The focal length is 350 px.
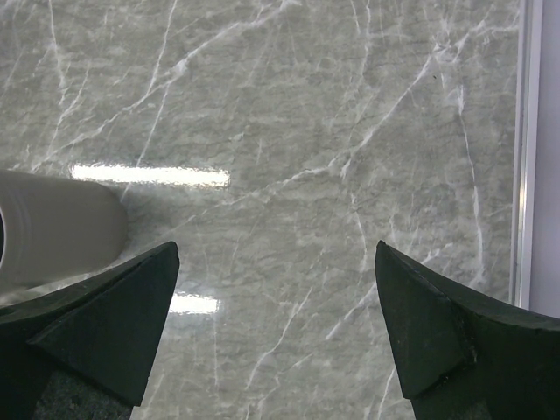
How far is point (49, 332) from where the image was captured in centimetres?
7.0

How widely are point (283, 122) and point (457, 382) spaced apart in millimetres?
333

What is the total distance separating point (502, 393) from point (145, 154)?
1.284 feet

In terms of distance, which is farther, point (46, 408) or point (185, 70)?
point (185, 70)

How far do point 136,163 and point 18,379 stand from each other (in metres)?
0.355

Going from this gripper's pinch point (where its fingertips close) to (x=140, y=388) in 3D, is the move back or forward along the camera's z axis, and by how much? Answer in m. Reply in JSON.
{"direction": "back", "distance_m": 0.037}

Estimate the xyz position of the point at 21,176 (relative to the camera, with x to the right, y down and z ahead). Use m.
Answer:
(-0.212, -0.025, 0.272)

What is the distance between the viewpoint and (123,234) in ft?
1.251

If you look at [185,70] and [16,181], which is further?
[185,70]

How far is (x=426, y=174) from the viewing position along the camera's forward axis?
14.52 inches

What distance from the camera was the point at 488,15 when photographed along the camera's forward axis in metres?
0.368

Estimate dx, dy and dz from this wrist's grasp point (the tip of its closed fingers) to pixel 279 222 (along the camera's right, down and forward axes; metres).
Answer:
(-0.002, -0.003, 0.227)

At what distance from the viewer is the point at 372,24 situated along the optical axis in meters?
0.375

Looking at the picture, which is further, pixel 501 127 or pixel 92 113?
pixel 92 113

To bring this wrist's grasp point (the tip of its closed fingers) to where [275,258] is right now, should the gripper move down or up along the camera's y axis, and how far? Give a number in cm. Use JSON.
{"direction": "down", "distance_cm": 3.7}

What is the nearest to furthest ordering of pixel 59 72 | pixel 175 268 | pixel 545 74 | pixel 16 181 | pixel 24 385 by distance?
pixel 24 385, pixel 175 268, pixel 16 181, pixel 545 74, pixel 59 72

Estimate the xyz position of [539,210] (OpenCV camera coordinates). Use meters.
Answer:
(0.265, 0.002, 0.357)

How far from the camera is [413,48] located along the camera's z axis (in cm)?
37.2

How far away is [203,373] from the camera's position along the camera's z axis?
0.378 metres

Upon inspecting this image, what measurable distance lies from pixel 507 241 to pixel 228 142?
31.8cm

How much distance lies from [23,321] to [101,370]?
3.1 cm

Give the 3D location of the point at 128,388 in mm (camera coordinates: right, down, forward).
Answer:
(-48, 55, 104)

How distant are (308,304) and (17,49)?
1.462 feet

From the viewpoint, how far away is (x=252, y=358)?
0.375 meters

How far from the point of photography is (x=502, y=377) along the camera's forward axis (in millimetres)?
61

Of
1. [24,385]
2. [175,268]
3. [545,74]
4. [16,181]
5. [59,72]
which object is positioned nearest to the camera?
[24,385]

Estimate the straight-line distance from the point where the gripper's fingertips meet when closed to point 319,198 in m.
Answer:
0.231
